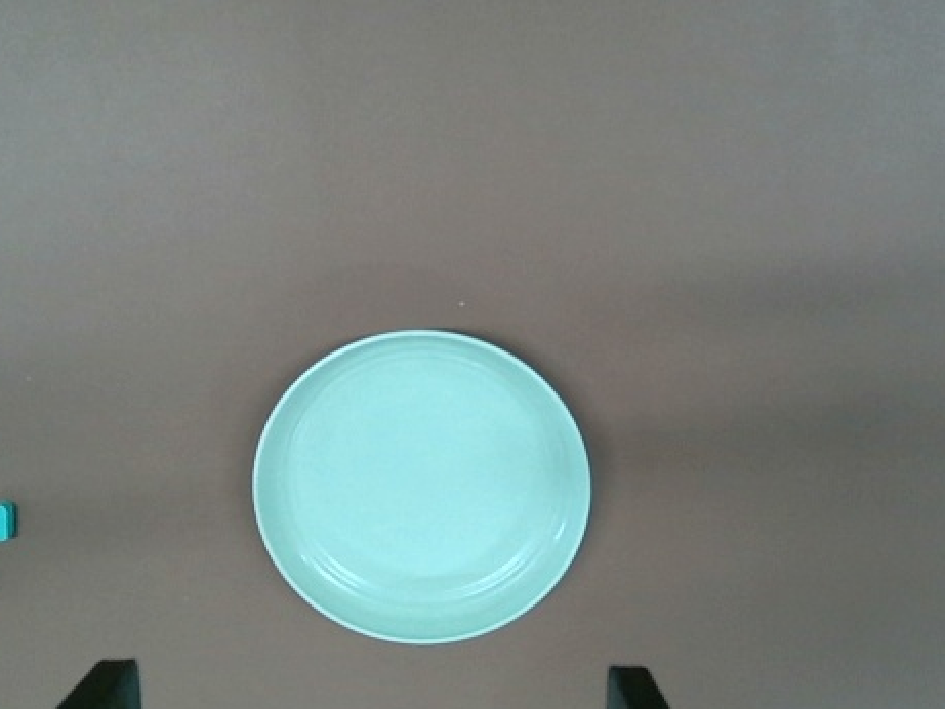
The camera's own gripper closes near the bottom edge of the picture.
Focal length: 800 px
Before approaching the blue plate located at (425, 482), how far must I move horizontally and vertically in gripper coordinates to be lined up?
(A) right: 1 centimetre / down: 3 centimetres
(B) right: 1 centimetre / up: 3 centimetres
(A) right: 1 centimetre / down: 3 centimetres
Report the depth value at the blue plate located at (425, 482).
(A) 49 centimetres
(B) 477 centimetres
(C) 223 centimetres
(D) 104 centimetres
(A) 49 centimetres
